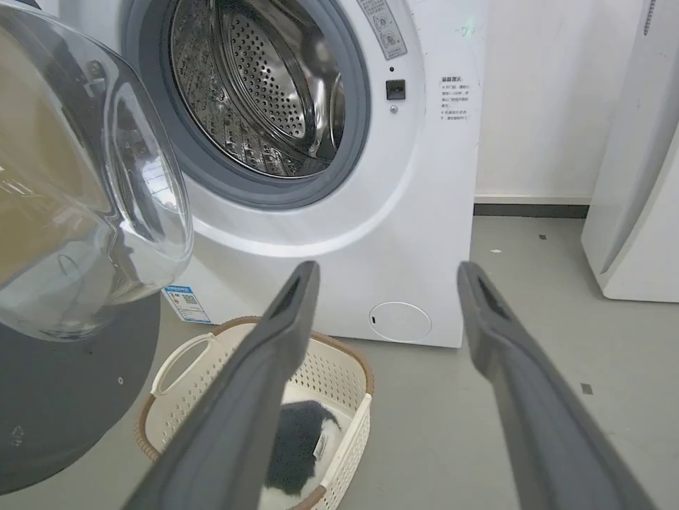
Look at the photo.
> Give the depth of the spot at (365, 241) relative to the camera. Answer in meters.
0.526m
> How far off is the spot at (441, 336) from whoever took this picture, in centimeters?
61.7cm
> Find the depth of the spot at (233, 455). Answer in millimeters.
61mm
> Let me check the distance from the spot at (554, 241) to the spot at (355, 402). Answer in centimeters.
68.3cm
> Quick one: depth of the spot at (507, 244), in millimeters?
884mm
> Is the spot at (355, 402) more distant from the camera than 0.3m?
yes
